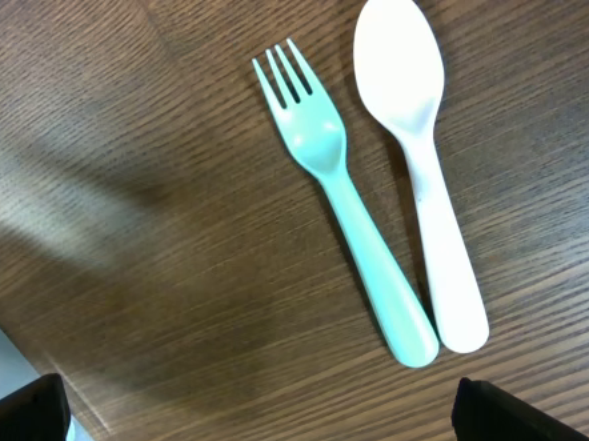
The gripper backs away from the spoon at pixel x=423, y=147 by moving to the left.
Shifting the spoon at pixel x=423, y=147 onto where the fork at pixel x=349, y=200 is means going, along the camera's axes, 2.8 cm to the left, 2.1 cm down and 1.2 cm forward.
